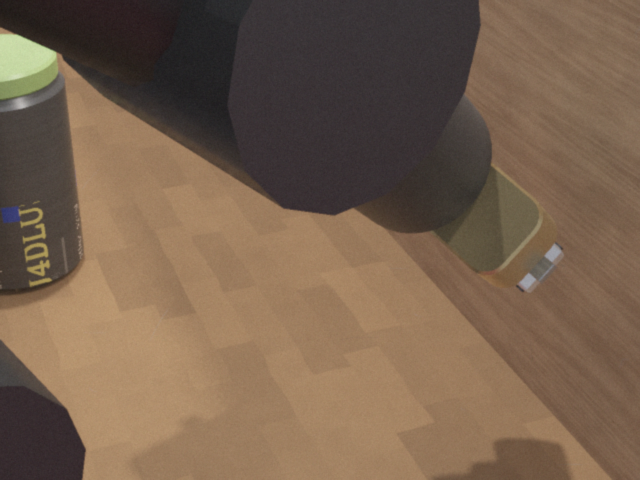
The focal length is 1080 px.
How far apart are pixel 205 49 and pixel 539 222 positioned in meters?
0.197

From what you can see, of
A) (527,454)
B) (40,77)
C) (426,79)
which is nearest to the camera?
(426,79)

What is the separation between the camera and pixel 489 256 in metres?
0.428

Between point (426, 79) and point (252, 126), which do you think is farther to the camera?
point (426, 79)

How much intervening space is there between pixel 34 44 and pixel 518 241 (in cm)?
40.2

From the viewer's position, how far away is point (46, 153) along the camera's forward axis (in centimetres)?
68.8

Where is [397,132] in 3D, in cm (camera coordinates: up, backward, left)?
(3.1, -30.9, -2.2)

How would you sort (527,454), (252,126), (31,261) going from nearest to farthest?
1. (252,126)
2. (527,454)
3. (31,261)

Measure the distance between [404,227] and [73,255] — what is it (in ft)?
1.212

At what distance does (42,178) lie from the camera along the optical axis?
0.692 m

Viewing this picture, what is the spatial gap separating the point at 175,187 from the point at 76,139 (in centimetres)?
12.8

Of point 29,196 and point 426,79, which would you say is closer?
point 426,79

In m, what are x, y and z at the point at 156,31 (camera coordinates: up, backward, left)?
(0.053, -0.276, 0.042)

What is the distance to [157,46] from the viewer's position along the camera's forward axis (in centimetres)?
28.0

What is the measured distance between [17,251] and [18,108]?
100 millimetres

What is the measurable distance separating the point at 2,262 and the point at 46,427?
0.391 meters

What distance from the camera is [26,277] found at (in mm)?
718

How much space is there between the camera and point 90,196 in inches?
33.24

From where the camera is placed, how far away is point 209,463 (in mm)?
587

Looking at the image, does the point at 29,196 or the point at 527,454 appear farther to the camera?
the point at 29,196

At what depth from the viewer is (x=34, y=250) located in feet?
2.334

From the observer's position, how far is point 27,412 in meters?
0.333

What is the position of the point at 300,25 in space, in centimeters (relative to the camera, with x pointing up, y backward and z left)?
(5.3, -26.9, 0.5)
